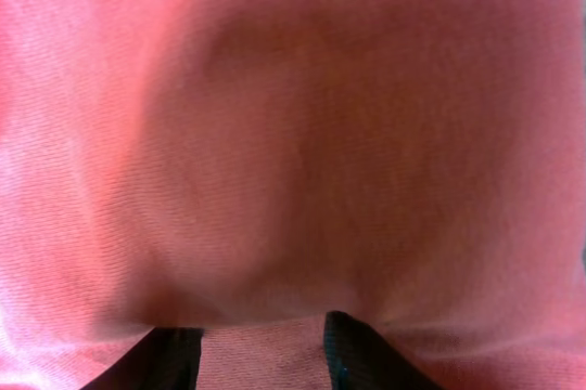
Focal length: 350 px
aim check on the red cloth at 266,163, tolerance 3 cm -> no
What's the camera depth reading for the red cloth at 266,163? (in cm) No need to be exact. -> 8
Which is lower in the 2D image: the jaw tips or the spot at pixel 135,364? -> the spot at pixel 135,364
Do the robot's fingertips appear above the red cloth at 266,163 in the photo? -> no
